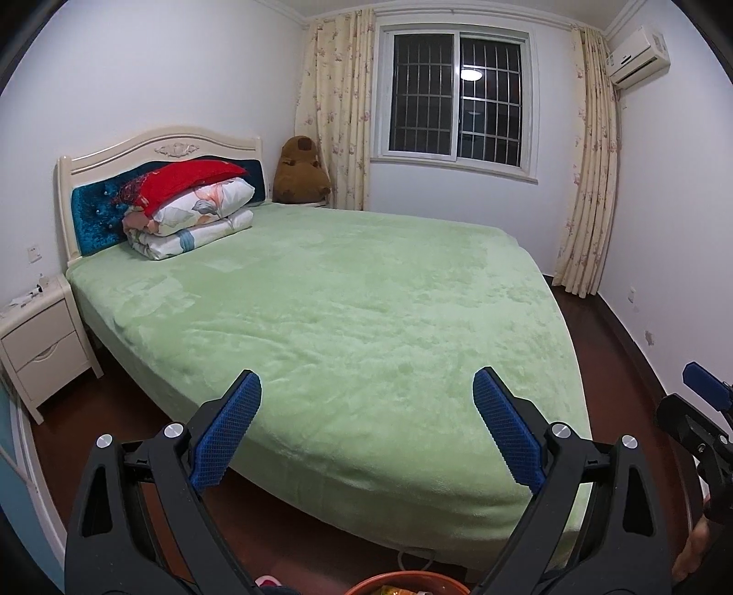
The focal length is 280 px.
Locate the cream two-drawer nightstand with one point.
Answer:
[41,338]

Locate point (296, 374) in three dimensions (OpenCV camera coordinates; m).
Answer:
(-0.115, 0.123, 0.427)

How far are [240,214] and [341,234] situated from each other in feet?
2.029

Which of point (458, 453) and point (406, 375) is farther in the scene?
point (406, 375)

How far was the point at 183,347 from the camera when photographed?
1.529 feet

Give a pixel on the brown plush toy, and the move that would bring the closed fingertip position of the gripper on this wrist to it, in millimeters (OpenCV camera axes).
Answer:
(300, 171), offset (-622, -1182, 2219)

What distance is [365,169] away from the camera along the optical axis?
2.391 metres

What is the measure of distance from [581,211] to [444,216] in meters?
1.252

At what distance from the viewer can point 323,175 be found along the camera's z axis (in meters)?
2.475

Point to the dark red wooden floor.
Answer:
[615, 377]

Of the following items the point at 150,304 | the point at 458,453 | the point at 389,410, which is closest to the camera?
the point at 458,453

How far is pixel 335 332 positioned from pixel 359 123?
2.335 metres

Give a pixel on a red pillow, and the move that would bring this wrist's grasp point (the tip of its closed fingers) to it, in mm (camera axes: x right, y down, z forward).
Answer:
(185, 180), offset (-859, -583, 906)

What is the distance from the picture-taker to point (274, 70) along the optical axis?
1.919 metres

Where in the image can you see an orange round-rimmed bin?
(408, 584)

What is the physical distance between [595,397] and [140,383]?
1807 mm

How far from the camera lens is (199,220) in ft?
3.765

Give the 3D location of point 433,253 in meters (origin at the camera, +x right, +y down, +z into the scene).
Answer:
(0.251, -0.172, 1.073)

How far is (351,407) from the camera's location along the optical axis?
0.369m

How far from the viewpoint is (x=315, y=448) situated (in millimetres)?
323

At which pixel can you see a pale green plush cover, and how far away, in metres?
[367, 320], 0.596 metres

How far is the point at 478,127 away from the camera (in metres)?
2.177

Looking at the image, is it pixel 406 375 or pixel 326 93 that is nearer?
pixel 406 375
